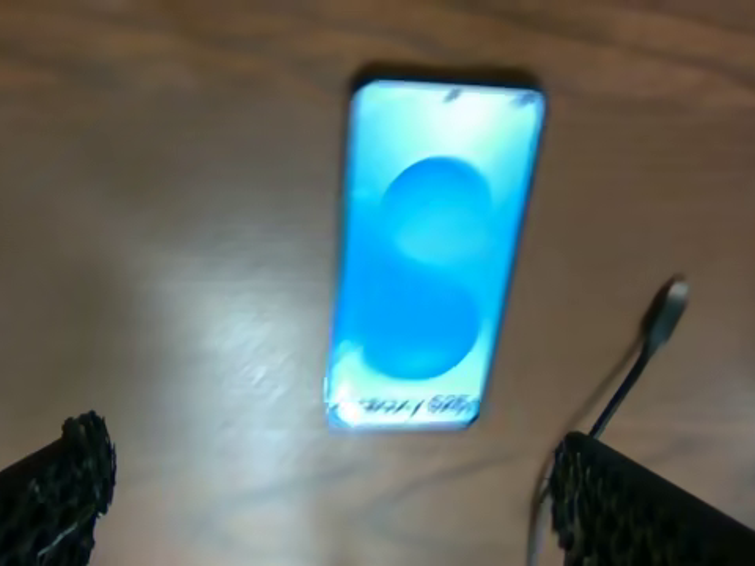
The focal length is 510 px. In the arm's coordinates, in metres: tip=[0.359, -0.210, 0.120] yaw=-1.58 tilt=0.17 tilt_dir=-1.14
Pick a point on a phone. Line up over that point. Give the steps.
Phone: at (442, 139)
Spot straight below the gripper: (284, 249)
Offset right in the image ~ 0.061 m
Offset up in the image ~ 0.046 m
Image right, in the arm's axes = (cos(yaw), sin(yaw)) = (cos(-1.58), sin(-1.58)) = (-0.009, -1.000)
Image up, in the arm's axes = (-sin(yaw), cos(yaw)) = (1.000, -0.009)
Move = offset right * image right + offset up * image up = 0.061 * (-0.009, -1.000) + 0.046 * (1.000, -0.009) = (0.045, -0.061) m
Goal = tip + move = (0.359, -0.210) + (0.045, -0.061) = (0.404, -0.271) m
Length of the move = sqrt(0.045**2 + (-0.061)**2) = 0.076 m
Lined up before moving (within 0.02 m)? 0.076 >= 0.02, so no
